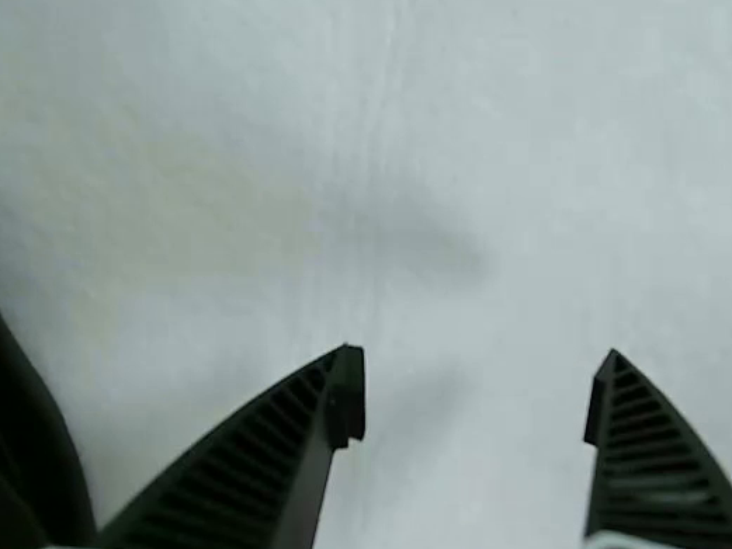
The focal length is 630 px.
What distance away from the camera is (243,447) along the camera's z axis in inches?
3.94

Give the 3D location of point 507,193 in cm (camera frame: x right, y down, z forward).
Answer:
(3.5, -2.0, 15.4)

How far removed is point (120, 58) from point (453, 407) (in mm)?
119

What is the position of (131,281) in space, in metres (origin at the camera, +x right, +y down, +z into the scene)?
(-0.059, 0.002, 0.163)

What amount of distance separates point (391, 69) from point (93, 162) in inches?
3.02

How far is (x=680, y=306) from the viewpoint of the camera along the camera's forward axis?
0.154 meters

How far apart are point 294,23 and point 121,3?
0.137 ft

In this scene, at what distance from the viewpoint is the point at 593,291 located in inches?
6.12

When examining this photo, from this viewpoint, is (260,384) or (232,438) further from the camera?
(260,384)

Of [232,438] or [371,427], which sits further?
[371,427]

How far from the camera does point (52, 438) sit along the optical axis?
0.534 feet

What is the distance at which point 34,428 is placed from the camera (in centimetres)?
16.2

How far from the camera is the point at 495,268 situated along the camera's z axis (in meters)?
0.156

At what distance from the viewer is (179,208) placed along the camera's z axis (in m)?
0.160

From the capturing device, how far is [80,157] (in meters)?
0.160

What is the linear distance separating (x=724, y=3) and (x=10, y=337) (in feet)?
0.629

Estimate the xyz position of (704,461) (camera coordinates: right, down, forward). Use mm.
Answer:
(48, 27, 89)

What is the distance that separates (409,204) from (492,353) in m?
0.043

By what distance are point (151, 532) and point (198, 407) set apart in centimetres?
8.4

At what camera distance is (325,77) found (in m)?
0.155

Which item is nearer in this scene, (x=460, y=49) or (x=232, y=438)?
(x=232, y=438)
